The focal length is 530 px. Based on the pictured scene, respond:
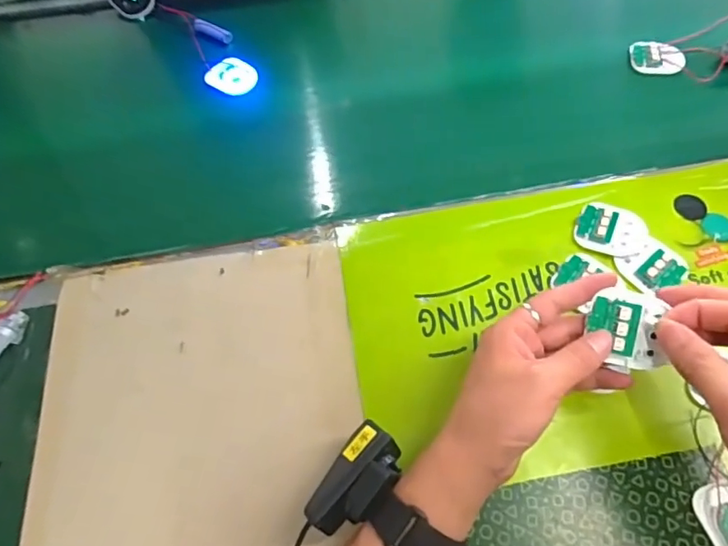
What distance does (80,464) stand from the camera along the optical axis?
16.53 inches

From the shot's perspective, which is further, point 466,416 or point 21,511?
point 21,511

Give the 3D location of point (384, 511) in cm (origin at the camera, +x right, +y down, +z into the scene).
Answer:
(1.3, 14.2, 32.1)

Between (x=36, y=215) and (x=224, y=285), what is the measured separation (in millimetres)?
635

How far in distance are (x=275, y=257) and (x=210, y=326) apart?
0.080 meters

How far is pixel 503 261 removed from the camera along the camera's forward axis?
460 millimetres

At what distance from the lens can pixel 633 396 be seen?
39.4 cm

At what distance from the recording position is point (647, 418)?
1.275ft

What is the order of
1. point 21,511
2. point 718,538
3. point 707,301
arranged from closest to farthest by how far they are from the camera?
point 707,301 < point 718,538 < point 21,511

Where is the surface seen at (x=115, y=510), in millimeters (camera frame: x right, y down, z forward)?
(-184, 176, 409)

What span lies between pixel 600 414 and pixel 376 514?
0.186 metres

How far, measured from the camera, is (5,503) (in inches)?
16.12

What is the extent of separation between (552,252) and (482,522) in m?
0.227

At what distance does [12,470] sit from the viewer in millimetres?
420

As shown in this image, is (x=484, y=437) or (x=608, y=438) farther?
(x=608, y=438)

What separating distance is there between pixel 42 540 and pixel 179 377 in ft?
0.461

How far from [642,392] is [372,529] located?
0.226m

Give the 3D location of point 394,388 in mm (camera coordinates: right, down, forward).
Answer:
(24, 89, 414)

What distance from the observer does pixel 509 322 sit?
1.144 feet

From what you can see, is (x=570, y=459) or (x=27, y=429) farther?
(x=27, y=429)

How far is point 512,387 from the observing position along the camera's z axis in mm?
316

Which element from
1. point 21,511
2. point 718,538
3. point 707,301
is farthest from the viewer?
point 21,511

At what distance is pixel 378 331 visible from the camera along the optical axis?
43.6 centimetres
